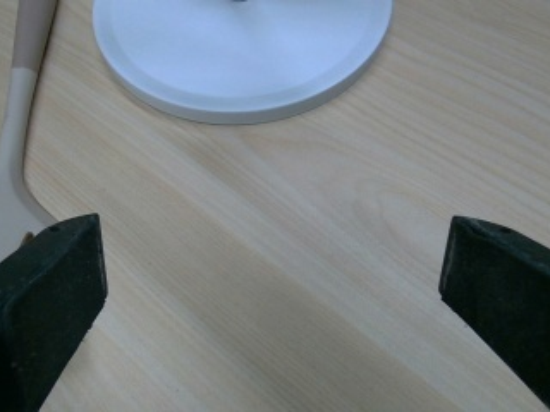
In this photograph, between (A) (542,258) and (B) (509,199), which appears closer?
(A) (542,258)

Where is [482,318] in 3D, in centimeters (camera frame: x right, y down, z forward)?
(4.5, 2.5, 8.6)

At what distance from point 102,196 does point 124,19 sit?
13.2 centimetres

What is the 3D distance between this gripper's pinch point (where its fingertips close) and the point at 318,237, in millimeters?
94

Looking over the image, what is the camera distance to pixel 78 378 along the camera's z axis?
170 mm

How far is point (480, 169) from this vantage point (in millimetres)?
222

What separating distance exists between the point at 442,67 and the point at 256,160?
13.7cm

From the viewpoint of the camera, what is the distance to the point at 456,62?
0.253m

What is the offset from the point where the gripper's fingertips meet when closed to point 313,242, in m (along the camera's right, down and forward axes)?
(0.022, 0.013, 0.089)

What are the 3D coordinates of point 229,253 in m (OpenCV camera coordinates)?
(-0.025, 0.025, 0.197)

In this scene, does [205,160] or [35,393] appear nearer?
[35,393]

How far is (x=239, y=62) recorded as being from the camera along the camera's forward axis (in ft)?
0.772

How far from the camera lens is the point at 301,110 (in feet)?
0.758

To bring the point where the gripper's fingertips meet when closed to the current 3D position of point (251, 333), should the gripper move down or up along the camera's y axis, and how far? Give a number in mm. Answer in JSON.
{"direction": "down", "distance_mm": 56}

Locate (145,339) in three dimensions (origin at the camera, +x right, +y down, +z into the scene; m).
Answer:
(-0.064, 0.066, 0.179)

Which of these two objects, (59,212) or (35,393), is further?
(59,212)

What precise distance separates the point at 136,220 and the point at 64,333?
0.452 ft

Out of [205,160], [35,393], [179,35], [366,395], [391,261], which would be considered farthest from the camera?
[179,35]

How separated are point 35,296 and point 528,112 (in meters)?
0.272

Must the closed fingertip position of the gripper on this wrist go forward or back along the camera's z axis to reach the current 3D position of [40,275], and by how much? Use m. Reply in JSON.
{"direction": "back", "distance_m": 0.050}

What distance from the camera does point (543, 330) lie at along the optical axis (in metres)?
0.071

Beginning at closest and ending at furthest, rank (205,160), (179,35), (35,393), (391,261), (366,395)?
(35,393)
(366,395)
(391,261)
(205,160)
(179,35)

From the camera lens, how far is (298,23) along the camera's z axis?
0.817 feet

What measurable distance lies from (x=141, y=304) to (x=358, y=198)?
129mm

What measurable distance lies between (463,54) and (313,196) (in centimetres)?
14.5

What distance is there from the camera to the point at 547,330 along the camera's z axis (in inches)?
2.77

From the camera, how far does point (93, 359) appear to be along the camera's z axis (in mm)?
174
